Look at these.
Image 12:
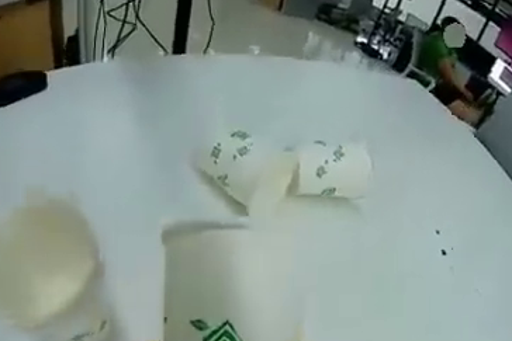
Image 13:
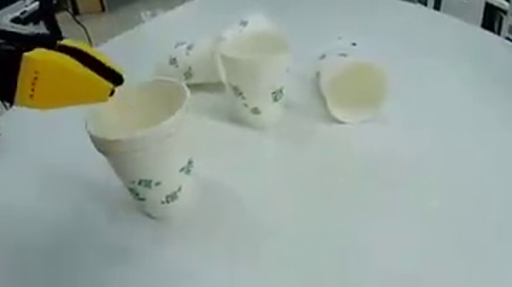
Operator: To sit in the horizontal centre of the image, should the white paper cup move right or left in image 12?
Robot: left
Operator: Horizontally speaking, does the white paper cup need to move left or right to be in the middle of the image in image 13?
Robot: right
